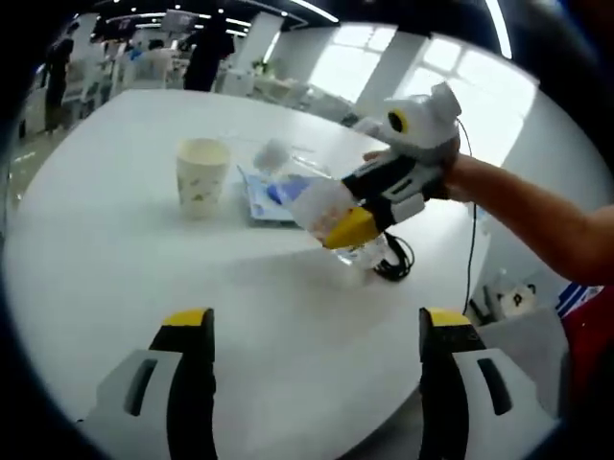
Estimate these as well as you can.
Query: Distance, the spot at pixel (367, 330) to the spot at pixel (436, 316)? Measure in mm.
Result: About 134 mm
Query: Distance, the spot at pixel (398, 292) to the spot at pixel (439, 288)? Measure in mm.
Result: About 134 mm
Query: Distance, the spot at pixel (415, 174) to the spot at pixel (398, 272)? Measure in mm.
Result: About 181 mm
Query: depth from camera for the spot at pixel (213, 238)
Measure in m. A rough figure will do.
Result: About 0.21 m
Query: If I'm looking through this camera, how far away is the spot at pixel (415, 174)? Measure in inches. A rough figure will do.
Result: About 7 in
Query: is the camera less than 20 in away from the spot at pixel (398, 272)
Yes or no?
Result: Yes
